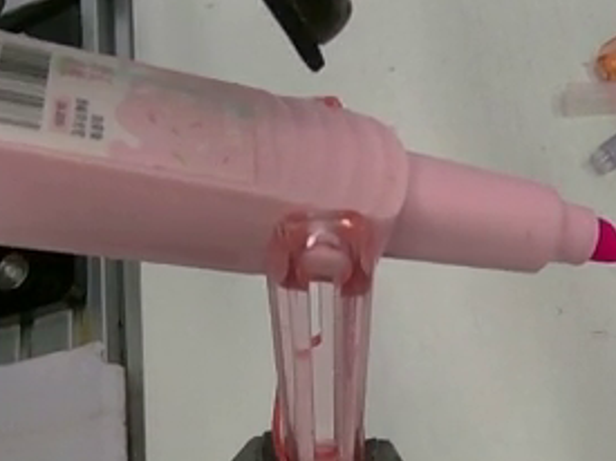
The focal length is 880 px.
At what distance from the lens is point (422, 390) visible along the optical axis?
36.1 cm

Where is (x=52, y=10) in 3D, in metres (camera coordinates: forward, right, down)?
(0.531, -0.144, -0.123)

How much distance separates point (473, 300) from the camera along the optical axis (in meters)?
0.37

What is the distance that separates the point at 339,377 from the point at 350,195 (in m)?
0.02

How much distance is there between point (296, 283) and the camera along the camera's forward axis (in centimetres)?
9.1

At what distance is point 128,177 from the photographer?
0.09m

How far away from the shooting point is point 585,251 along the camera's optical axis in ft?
0.34

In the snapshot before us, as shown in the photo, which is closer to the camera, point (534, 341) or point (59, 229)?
point (59, 229)

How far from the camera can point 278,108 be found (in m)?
0.09

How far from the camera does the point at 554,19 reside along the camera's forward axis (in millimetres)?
429

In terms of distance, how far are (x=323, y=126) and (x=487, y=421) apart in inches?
10.88

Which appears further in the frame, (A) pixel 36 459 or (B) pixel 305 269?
(A) pixel 36 459

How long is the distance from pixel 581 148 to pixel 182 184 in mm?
334

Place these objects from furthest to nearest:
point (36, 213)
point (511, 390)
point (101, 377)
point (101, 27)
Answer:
point (101, 27) > point (101, 377) > point (511, 390) > point (36, 213)

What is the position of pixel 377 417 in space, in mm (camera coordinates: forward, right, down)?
(362, 29, 79)

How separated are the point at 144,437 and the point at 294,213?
1.088ft

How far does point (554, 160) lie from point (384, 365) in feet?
0.39

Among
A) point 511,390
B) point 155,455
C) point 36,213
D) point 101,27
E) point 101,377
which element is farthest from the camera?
point 101,27

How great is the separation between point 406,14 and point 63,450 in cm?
27.2

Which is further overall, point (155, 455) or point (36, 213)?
point (155, 455)

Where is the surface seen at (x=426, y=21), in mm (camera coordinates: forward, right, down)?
(454, 60, -103)

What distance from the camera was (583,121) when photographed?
1.301 feet

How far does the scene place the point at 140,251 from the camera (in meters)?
0.09
